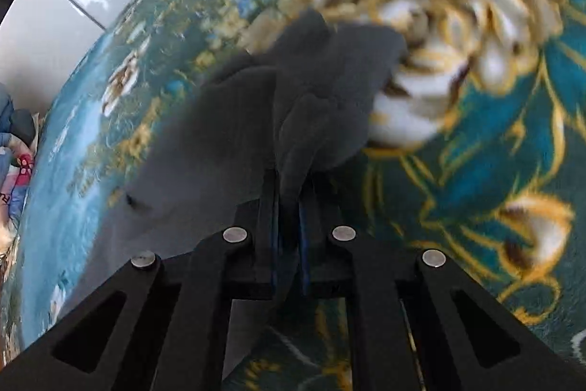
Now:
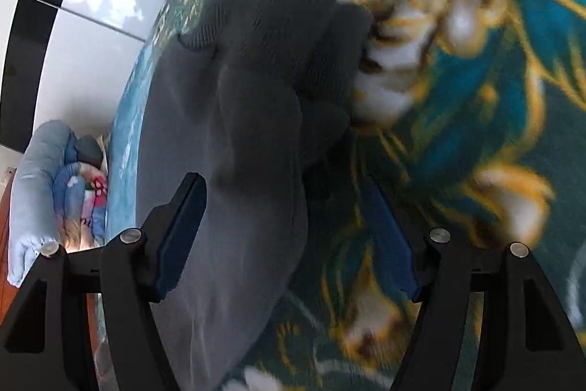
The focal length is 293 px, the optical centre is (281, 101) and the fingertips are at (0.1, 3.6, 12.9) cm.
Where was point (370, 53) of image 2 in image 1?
[395, 78]
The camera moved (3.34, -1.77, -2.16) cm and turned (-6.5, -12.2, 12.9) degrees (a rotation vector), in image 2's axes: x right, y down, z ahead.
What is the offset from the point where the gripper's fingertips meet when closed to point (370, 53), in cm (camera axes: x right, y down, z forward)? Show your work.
In image 1: (395, 78)
Lens distortion: small
Corrected for the turn = (395, 78) rotated by (6.5, 12.2, -12.9) degrees = (464, 3)
Shift in x = 464 - 370 = 94 px
Pixels from centre = 464 - 281 = 183 px
Depth = (focal length * move right - pixels from centre * move ahead) / shift = (293 * 3.34 - 183 * (-2.16)) / 94 = (978.62 - (-395.28)) / 94 = 1373.9 / 94 = 14.6 cm
Right of the camera ≈ 4.6 cm
Down from the camera ≈ -2.5 cm
Offset = (right, down, depth) - fingertips = (4.6, -2.5, 14.6) - (0.1, 3.6, 12.9) = (4.5, -6.1, 1.7) cm
Between the fingers? no
